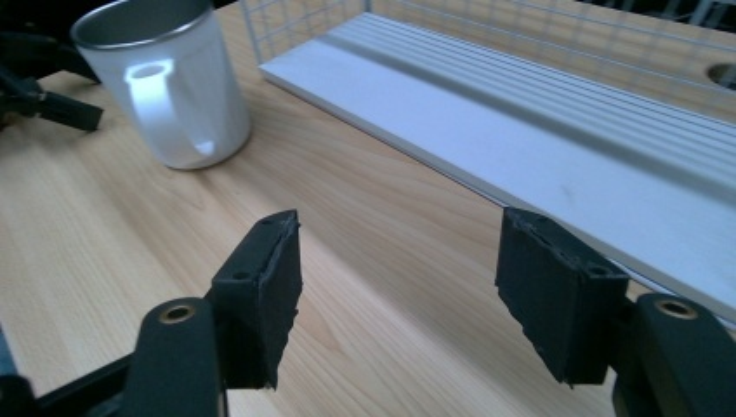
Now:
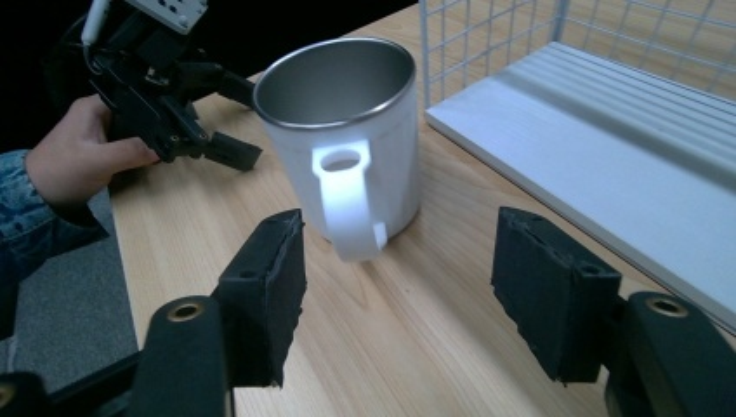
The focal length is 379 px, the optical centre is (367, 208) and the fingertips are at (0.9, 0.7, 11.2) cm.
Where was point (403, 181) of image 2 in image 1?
[221, 103]
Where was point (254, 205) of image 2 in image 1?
[106, 155]
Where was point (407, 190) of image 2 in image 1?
[226, 111]
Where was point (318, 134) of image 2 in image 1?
[129, 52]
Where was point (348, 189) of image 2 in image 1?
[153, 89]
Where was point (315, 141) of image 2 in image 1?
[127, 59]
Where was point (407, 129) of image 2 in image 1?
[212, 54]
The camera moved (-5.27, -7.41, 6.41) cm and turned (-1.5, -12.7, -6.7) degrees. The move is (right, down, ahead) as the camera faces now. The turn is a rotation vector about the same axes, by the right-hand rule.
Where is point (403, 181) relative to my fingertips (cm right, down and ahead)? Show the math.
Same point in image 1: (221, 103)
Lens distortion: small
Corrected for the turn = (221, 103) rotated by (1.5, 12.7, 6.7) degrees = (323, 87)
Disparity in y = 87 - 181 = -94 px
Pixels from centre = 87 - 208 = -121 px
Depth = (focal length * move down - pixels from centre * move ahead) / disparity = (379 * (-7.41) - (-121) * 6.41) / (-94) = (-2808.39 - (-775.61)) / (-94) = -2032.78 / (-94) = 21.6 cm
Right of the camera = (x - centre x) * depth / focal length = (403 - 367) * 21.6 / 379 = 2.1 cm
Down from the camera = (y - centre y) * depth / focal length = (181 - 208) * 21.6 / 379 = -1.5 cm
Offset = (right, down, depth) - fingertips = (2.1, -1.5, 21.6) - (0.9, 0.7, 11.2) = (1.2, -2.2, 10.4) cm
Would closing now pinch that exact spot? no
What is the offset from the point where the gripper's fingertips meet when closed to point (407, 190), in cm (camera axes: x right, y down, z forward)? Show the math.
Same point in image 1: (226, 111)
Lens distortion: small
Corrected for the turn = (226, 111) rotated by (1.5, 12.7, 6.7) degrees = (327, 95)
Disparity in y = 95 - 190 = -95 px
Pixels from centre = 95 - 208 = -113 px
Depth = (focal length * move down - pixels from centre * move ahead) / disparity = (379 * (-7.41) - (-113) * 6.41) / (-95) = (-2808.39 - (-724.33)) / (-95) = -2084.06 / (-95) = 21.9 cm
Right of the camera = (x - centre x) * depth / focal length = (407 - 367) * 21.9 / 379 = 2.3 cm
Down from the camera = (y - centre y) * depth / focal length = (190 - 208) * 21.9 / 379 = -1.0 cm
Offset = (right, down, depth) - fingertips = (2.3, -1.0, 21.9) - (0.9, 0.7, 11.2) = (1.4, -1.7, 10.7) cm
Would closing now pinch that exact spot? no
